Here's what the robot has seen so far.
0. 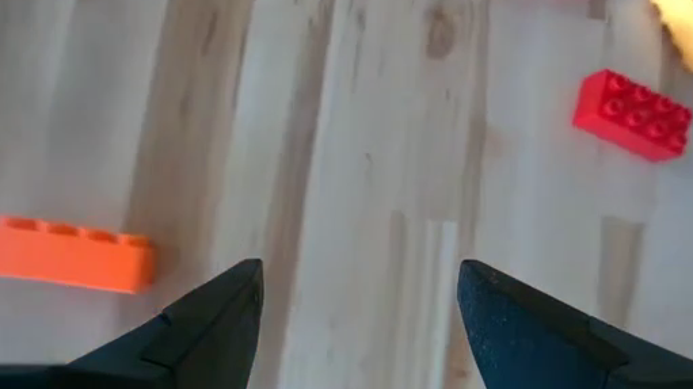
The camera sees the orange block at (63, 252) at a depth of 175 millimetres.
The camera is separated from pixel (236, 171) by 226 millimetres.
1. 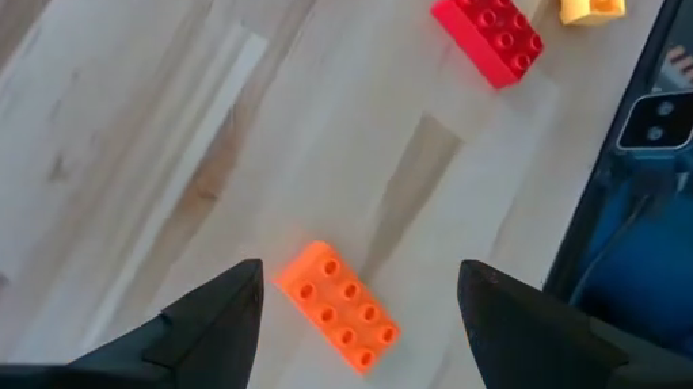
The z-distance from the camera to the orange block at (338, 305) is 212 millimetres.
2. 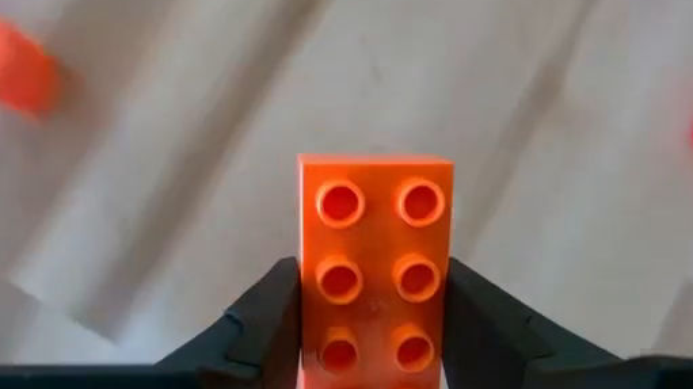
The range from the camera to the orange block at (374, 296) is 93 millimetres.
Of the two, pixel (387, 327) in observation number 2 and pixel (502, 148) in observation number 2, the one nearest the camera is pixel (387, 327) in observation number 2.
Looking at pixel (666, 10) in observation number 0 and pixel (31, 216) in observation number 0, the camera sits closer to pixel (31, 216) in observation number 0.
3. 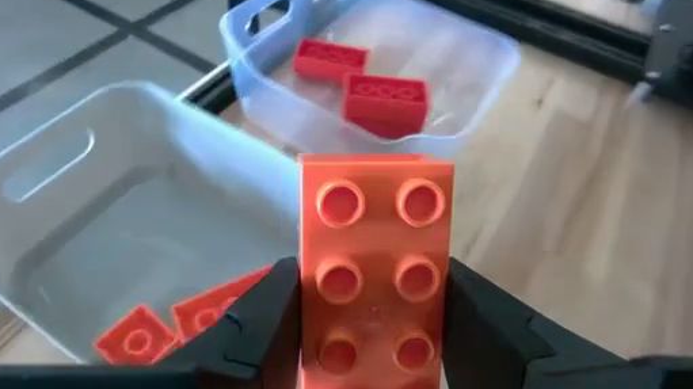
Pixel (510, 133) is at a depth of 396 millimetres.
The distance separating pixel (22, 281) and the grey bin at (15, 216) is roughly 46 millimetres.
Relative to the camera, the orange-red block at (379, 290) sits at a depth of 92 millimetres.
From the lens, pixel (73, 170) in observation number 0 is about 207 millimetres away.
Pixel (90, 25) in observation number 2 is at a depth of 167 millimetres.
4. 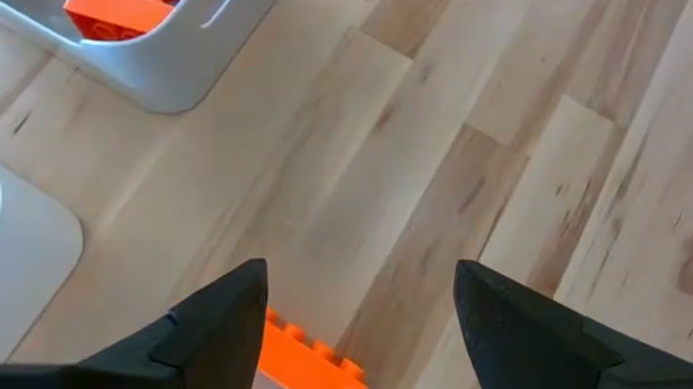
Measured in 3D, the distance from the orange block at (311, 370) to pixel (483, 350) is 114 millimetres.
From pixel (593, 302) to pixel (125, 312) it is 246 millimetres.
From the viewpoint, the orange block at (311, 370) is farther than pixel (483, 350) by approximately 96 millimetres.
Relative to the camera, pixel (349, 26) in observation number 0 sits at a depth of 250 millimetres.
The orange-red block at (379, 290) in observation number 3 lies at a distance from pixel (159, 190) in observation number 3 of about 263 millimetres.
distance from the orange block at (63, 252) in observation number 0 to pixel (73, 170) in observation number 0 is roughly 51 millimetres
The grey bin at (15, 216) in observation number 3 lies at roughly 238 millimetres from the camera.
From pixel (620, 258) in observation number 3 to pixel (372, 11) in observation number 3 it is 326 millimetres.
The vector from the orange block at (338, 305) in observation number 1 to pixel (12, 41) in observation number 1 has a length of 185 millimetres.
